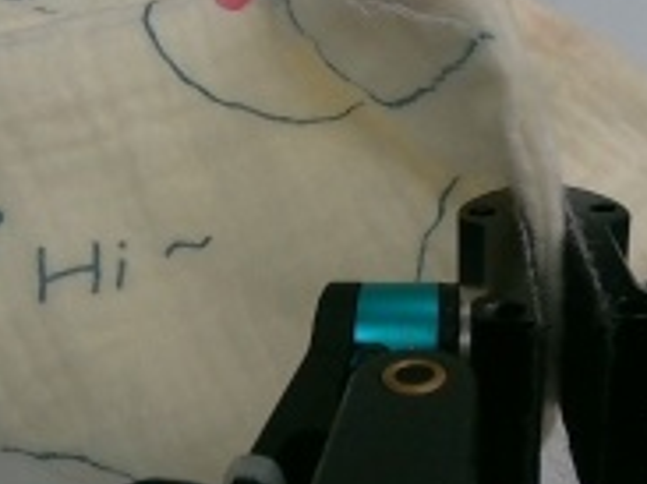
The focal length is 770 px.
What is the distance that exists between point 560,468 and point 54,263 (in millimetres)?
106

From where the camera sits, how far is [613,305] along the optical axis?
76 millimetres

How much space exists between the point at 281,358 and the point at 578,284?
0.075m

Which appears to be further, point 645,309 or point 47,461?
point 47,461

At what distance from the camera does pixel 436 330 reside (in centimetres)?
8.1

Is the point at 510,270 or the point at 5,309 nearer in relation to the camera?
the point at 510,270

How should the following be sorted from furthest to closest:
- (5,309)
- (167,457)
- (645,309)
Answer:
(5,309)
(167,457)
(645,309)

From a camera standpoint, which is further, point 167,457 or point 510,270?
point 167,457

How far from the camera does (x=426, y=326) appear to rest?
3.20 inches

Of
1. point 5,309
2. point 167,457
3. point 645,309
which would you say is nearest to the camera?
point 645,309

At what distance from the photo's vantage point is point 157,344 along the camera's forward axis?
151 millimetres

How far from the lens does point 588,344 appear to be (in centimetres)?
8.1

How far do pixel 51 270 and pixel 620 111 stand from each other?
13.7cm

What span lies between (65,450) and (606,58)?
157 mm

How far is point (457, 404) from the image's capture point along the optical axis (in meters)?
0.064

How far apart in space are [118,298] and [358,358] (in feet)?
0.281

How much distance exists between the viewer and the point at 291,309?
152 millimetres

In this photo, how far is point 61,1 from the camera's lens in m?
0.221

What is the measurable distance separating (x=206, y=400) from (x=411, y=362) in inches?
3.16

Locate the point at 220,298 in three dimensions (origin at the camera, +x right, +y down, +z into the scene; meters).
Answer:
(-0.019, 0.011, 0.155)

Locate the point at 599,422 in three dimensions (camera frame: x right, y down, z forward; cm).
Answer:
(2.9, 1.9, 7.8)

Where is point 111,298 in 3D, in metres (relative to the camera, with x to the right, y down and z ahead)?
(-0.039, 0.011, 0.155)

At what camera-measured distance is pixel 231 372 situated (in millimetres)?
148
